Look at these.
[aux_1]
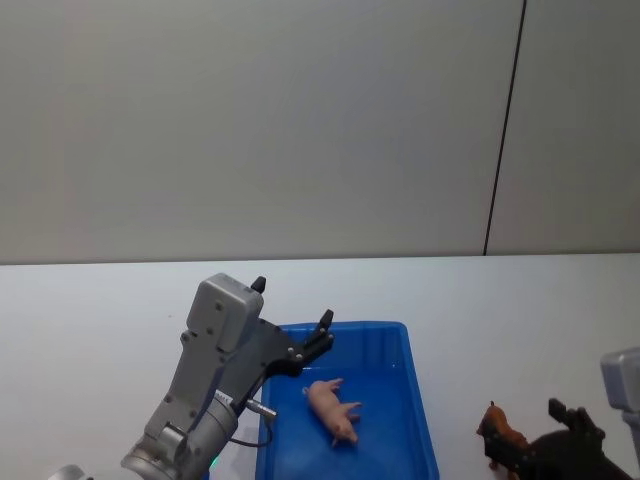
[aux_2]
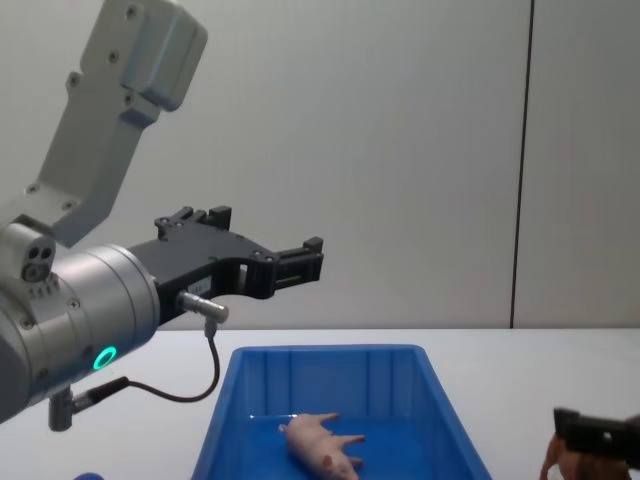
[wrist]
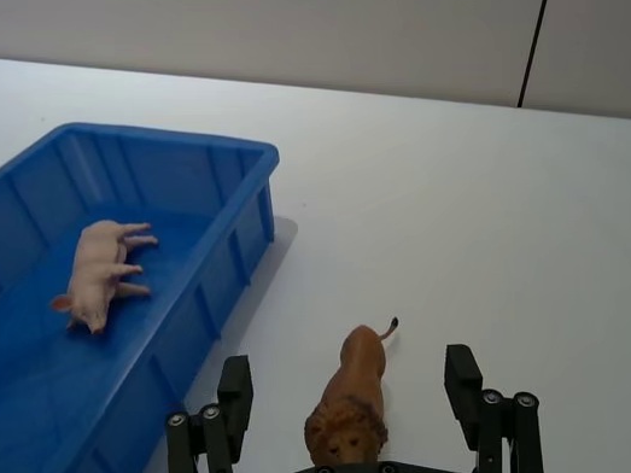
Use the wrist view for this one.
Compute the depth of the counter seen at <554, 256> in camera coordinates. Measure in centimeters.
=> 33.2 cm
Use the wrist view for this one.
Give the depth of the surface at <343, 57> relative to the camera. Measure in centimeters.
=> 53.2 cm
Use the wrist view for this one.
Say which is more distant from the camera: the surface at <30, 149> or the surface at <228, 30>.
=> The surface at <228, 30>
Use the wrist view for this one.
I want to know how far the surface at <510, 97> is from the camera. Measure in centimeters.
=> 50.2 cm
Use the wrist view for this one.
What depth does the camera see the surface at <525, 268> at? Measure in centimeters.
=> 32.5 cm
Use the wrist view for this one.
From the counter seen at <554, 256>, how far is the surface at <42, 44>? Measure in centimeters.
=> 66.2 cm
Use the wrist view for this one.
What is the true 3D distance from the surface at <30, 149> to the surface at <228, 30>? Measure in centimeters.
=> 29.1 cm
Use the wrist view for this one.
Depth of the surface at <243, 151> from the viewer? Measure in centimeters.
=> 33.0 cm
